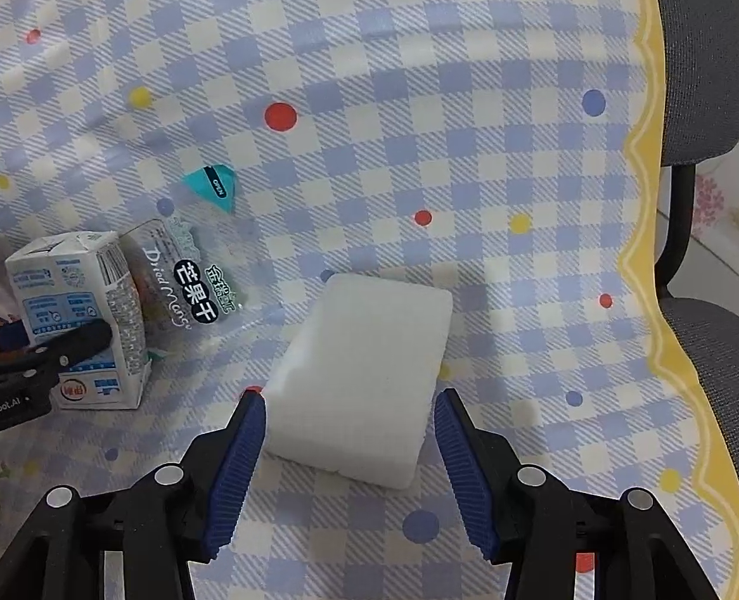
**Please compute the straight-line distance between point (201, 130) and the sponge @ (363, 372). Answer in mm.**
140 mm

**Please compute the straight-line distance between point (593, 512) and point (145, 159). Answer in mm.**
236 mm

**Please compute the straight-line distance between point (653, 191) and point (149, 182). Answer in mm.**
292 mm

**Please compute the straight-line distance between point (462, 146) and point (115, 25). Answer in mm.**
189 mm

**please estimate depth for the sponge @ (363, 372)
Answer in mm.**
166 mm

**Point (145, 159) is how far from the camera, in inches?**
6.9 in

